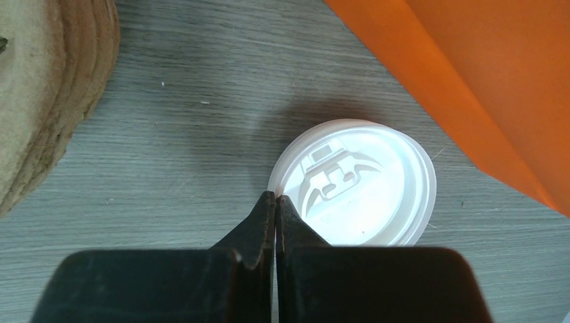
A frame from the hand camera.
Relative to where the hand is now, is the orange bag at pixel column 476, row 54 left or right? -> Relative to the end effector, the orange bag at pixel column 476, row 54 falls on the right.
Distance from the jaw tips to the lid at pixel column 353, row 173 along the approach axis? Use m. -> Along the tool axis, the lid at pixel column 353, row 173 sits beyond the tool tip by 0.018 meters.
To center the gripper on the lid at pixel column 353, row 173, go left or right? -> The lid at pixel column 353, row 173 is positioned to the gripper's right.
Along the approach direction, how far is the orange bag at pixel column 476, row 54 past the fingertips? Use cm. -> The forward distance from the fingertips along the tool axis to the orange bag at pixel column 476, row 54 is 0.7 centimeters.
